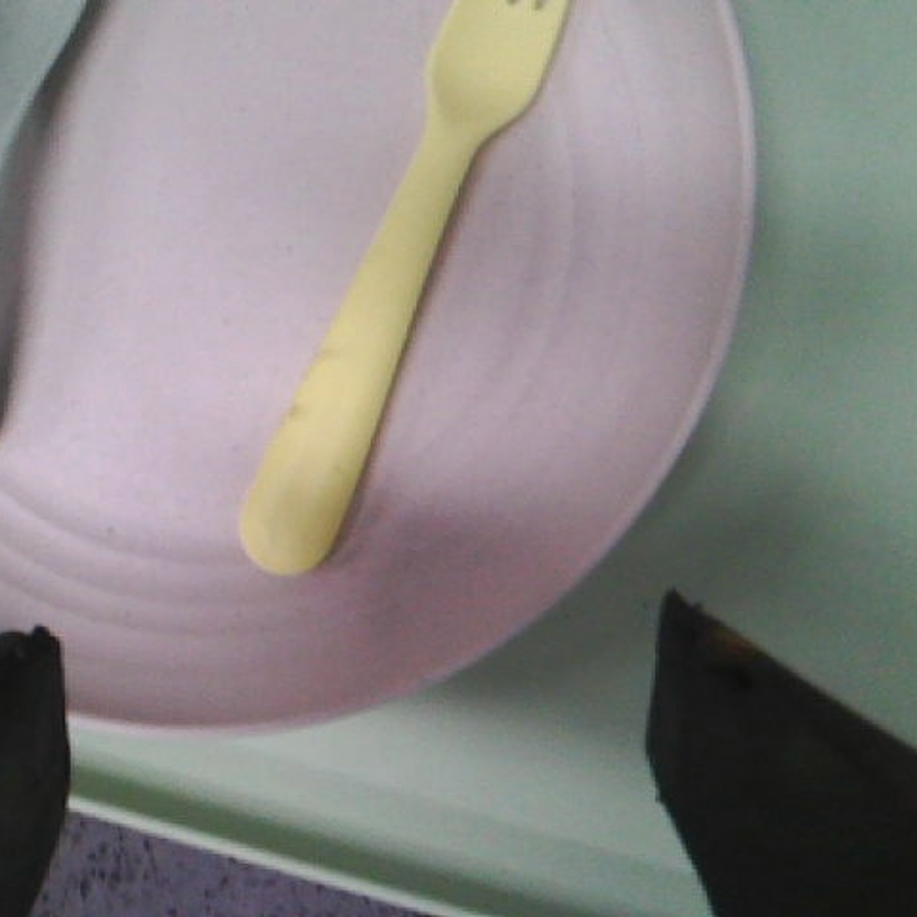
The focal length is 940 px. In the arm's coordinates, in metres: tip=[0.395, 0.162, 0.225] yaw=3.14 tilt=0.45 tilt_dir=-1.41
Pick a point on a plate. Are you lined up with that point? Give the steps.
Plate: at (214, 153)
Going straight down, the gripper lands at: (386, 620)
Error right in the image ≈ -0.037 m
Error up in the image ≈ 0.107 m
Image right, in the arm's axes = (cos(yaw), sin(yaw)) = (cos(3.14), sin(3.14)) = (-1.000, 0.002)
Image up, in the arm's axes = (-sin(yaw), cos(yaw)) = (-0.002, -1.000)
Move = error right × image right + error up × image up = -0.037 × (-1.000, 0.002) + 0.107 × (-0.002, -1.000) = (0.037, -0.107) m
Goal = tip + move = (0.395, 0.162) + (0.037, -0.107) = (0.432, 0.055) m
Length of the move = √(0.037² + (-0.107)²) = 0.113 m
Lined up (within 0.02 m)? 0.113 ≥ 0.02, so no
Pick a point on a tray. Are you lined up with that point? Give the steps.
Tray: at (495, 791)
Going straight down, the gripper lands at: (386, 620)
Error right in the image ≈ 0.022 m
Error up in the image ≈ -0.041 m
Image right, in the arm's axes = (cos(yaw), sin(yaw)) = (cos(3.14), sin(3.14)) = (-1.000, 0.002)
Image up, in the arm's axes = (-sin(yaw), cos(yaw)) = (-0.002, -1.000)
Move = error right × image right + error up × image up = 0.022 × (-1.000, 0.002) + (-0.041) × (-0.002, -1.000) = (-0.022, 0.041) m
Goal = tip + move = (0.395, 0.162) + (-0.022, 0.041) = (0.373, 0.203) m
Length of the move = √((-0.022)² + 0.041²) = 0.047 m
Lined up (within 0.02 m)? 0.047 ≥ 0.02, so no
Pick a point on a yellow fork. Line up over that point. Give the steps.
Yellow fork: at (490, 56)
Going straight down, the gripper lands at: (386, 620)
Error right in the image ≈ 0.026 m
Error up in the image ≈ 0.125 m
Image right, in the arm's axes = (cos(yaw), sin(yaw)) = (cos(3.14), sin(3.14)) = (-1.000, 0.002)
Image up, in the arm's axes = (-sin(yaw), cos(yaw)) = (-0.002, -1.000)
Move = error right × image right + error up × image up = 0.026 × (-1.000, 0.002) + 0.125 × (-0.002, -1.000) = (-0.026, -0.125) m
Goal = tip + move = (0.395, 0.162) + (-0.026, -0.125) = (0.369, 0.037) m
Length of the move = √((-0.026)² + (-0.125)²) = 0.128 m
Lined up already (within 0.02 m)? 0.128 ≥ 0.02, so no
